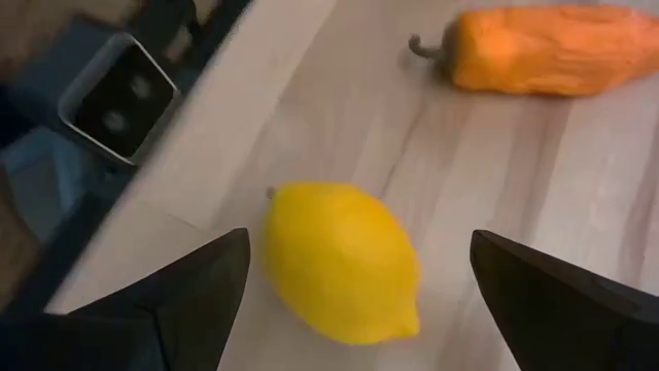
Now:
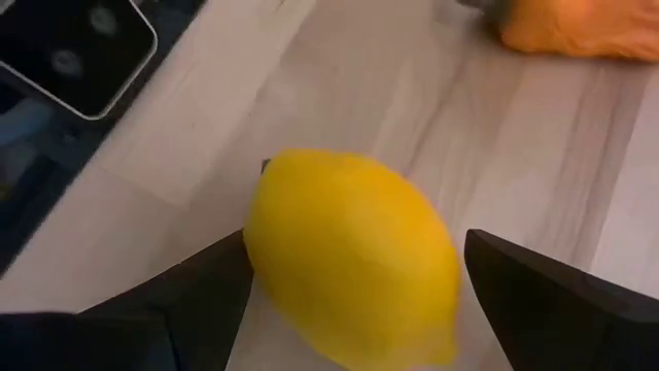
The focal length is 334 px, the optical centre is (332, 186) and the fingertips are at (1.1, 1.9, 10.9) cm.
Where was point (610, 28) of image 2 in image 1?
[532, 74]
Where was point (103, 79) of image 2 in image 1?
[137, 130]
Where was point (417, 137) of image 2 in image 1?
[389, 163]
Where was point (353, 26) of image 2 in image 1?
[335, 75]
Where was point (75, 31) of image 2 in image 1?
[121, 97]
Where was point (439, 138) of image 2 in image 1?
[407, 163]
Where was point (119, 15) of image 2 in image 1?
[151, 80]
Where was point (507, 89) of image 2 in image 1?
[459, 121]
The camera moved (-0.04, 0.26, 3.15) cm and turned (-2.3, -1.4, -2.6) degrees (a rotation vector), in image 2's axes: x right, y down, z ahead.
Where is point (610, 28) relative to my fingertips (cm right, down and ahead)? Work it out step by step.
Same point in image 1: (532, 74)
Lens distortion: small
With the camera's turn undone = (532, 74) rotated by (2.3, 1.4, 2.6) degrees = (552, 67)
Disparity in x = 552 - 610 = -58 px
Pixels from centre = 552 - 332 = 220 px
Depth = (focal length · move right - pixels from centre · move ahead) / disparity = (334 · (-0.04) - 220 · 3.15) / (-58) = (-13.36 - 693) / (-58) = -706.36 / (-58) = 12.2 cm
Right of the camera ≈ 10.3 cm
Down from the camera ≈ -5.9 cm
Offset = (right, down, depth) - fingertips = (10.3, -5.9, 12.2) - (1.1, 1.9, 10.9) = (9.2, -7.8, 1.3) cm
Is that point where the fingertips would close? no
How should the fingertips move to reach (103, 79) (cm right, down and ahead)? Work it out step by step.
Same point in image 1: (137, 130)
Lens distortion: small
With the camera's turn undone = (137, 130) rotated by (2.3, 1.4, 2.6) degrees = (149, 108)
Disparity in x = 149 - 103 = 46 px
Pixels from centre = 149 - 332 = -183 px
Depth = (focal length · move right - pixels from centre · move ahead) / disparity = (334 · (-0.04) - (-183) · 3.15) / 46 = (-13.36 - (-576.45)) / 46 = 563.09 / 46 = 12.2 cm
Right of the camera ≈ -8.5 cm
Down from the camera ≈ -4.0 cm
Offset = (right, down, depth) - fingertips = (-8.5, -4.0, 12.2) - (1.1, 1.9, 10.9) = (-9.6, -5.9, 1.3) cm
Is that point where the fingertips would close? no
